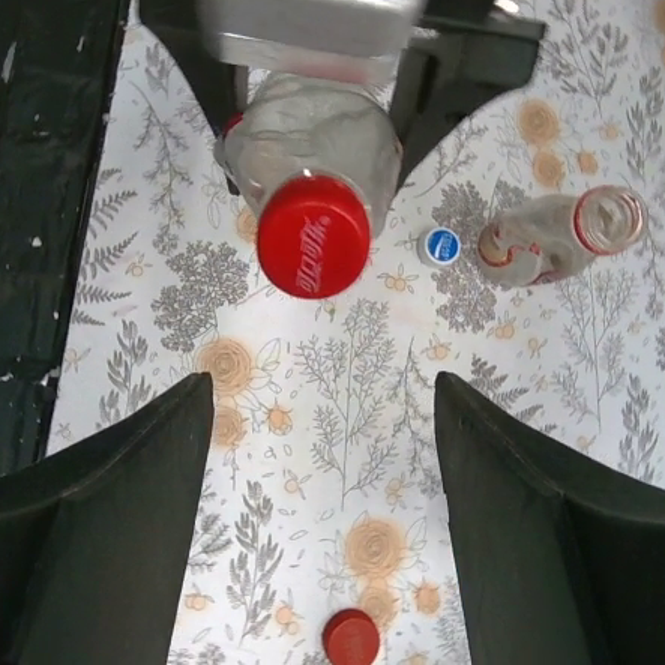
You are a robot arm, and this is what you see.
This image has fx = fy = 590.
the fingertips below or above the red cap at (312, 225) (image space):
below
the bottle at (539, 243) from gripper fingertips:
30.6 cm
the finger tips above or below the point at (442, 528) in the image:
above
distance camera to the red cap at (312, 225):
14.6 cm
